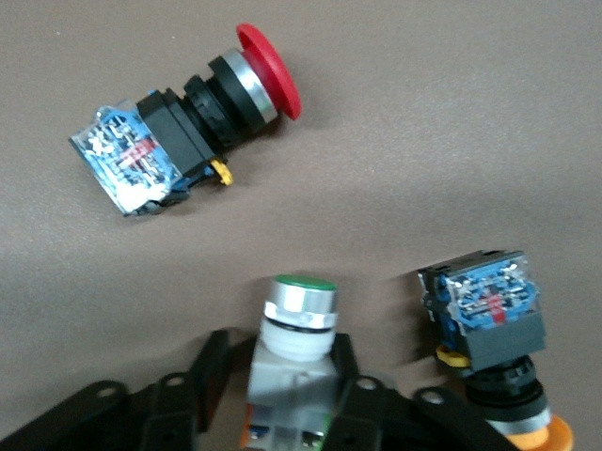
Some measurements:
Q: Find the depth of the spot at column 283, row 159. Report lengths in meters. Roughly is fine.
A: 0.16
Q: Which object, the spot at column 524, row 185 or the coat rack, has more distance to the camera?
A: No coat rack in this image.
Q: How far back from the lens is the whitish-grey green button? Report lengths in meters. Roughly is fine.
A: 0.13
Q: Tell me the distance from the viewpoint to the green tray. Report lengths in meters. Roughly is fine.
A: Not visible.
